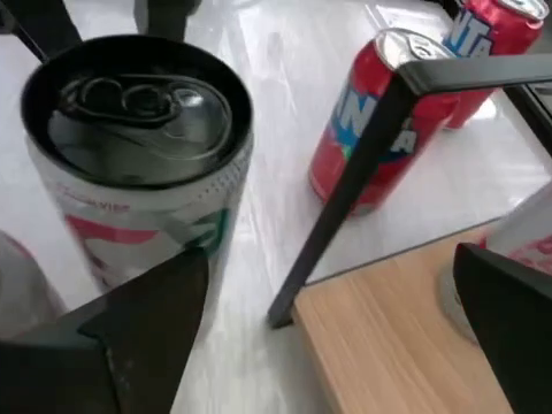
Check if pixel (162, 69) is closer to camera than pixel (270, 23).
yes
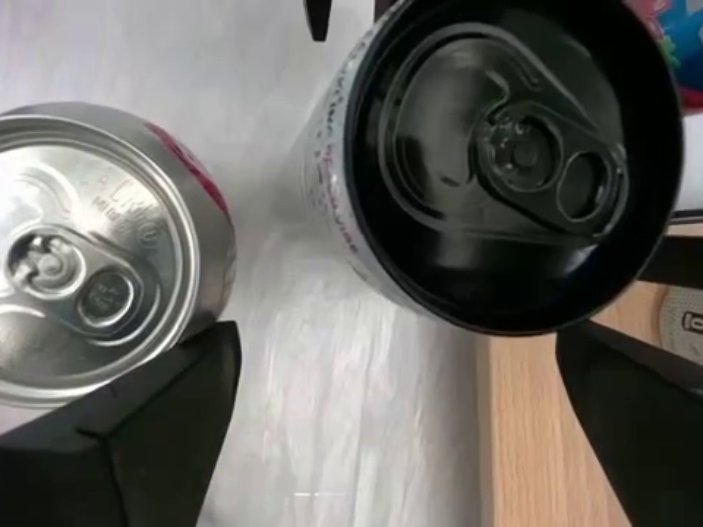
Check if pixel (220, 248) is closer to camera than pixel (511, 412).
yes
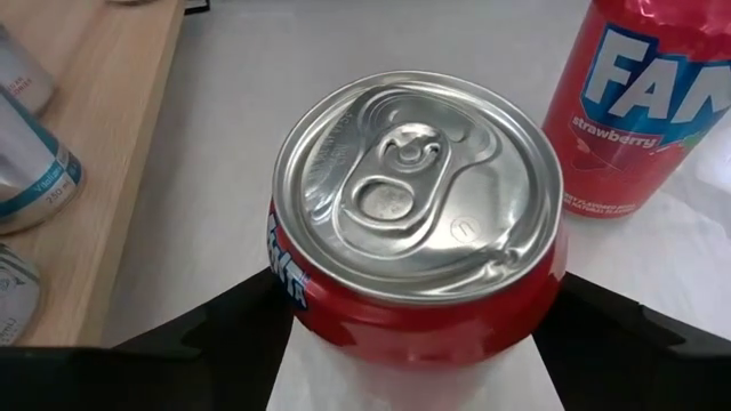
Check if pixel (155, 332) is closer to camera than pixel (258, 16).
yes
